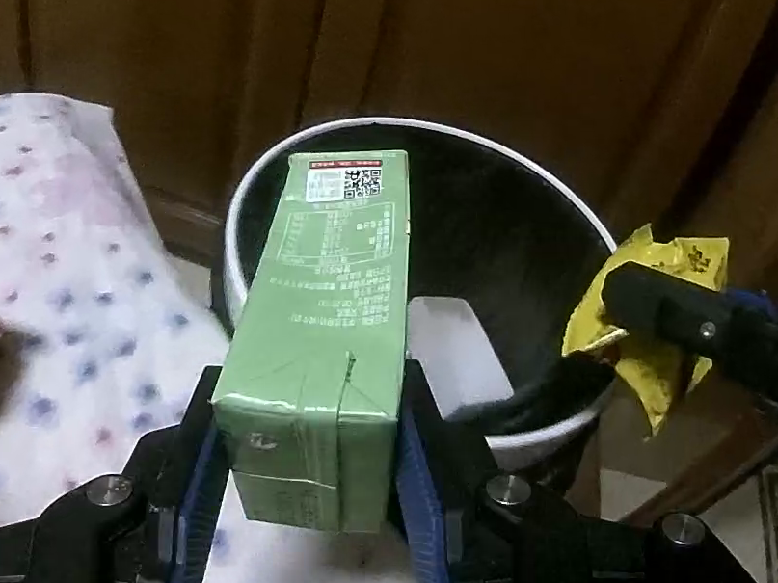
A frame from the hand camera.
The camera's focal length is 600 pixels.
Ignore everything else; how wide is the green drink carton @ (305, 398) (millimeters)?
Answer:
31 mm wide.
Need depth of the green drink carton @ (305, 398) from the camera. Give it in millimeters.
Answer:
98 mm, roughly.
